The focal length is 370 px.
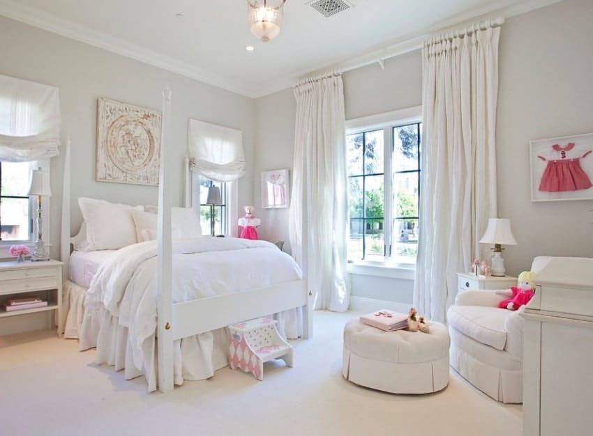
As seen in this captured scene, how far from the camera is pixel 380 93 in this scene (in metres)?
4.01

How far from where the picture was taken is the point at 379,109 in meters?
4.01

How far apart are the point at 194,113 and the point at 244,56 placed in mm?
934

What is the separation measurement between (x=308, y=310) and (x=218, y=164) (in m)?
2.41

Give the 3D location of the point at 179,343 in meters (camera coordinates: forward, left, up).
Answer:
(2.28, 0.73, -0.78)

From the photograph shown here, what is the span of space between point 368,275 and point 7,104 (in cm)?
379

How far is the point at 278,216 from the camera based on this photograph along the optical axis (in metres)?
5.01

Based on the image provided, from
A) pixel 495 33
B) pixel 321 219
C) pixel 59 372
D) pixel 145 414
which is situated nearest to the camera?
pixel 145 414

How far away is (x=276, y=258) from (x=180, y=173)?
2068 mm

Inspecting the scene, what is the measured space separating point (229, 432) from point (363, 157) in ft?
10.6

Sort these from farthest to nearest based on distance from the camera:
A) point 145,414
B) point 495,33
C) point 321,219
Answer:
point 321,219 > point 495,33 > point 145,414

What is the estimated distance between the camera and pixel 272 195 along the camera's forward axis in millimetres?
5012

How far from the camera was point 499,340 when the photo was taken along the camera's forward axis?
2.06 metres

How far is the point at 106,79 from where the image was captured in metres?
3.76

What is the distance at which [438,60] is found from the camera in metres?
3.49

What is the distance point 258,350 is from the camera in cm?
246

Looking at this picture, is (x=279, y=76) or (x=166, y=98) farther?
(x=279, y=76)

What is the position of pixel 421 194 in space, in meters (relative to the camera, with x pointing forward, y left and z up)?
(3.61, -1.23, 0.23)

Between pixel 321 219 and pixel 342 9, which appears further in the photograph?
pixel 321 219

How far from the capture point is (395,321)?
7.64ft

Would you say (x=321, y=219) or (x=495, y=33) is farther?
(x=321, y=219)

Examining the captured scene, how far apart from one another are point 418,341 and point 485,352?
0.39 metres

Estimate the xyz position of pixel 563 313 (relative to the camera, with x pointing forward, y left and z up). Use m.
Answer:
(0.93, -0.68, -0.24)
